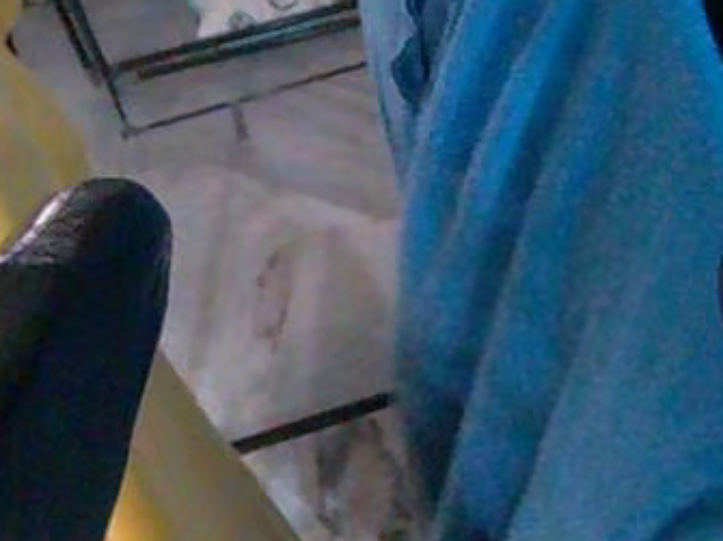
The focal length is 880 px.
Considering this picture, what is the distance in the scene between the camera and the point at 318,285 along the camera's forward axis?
1039 millimetres

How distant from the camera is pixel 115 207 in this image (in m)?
0.092

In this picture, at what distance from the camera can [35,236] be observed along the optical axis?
0.277ft

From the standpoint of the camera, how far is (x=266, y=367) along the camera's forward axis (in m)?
0.982

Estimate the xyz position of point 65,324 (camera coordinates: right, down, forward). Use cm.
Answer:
(-2.4, 0.4, 7.3)

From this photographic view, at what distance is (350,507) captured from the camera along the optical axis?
89.7 cm

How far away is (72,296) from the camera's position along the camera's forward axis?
0.075 metres

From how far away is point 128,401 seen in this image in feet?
0.292

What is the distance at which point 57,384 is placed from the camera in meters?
0.071

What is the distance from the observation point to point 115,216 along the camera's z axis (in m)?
0.090
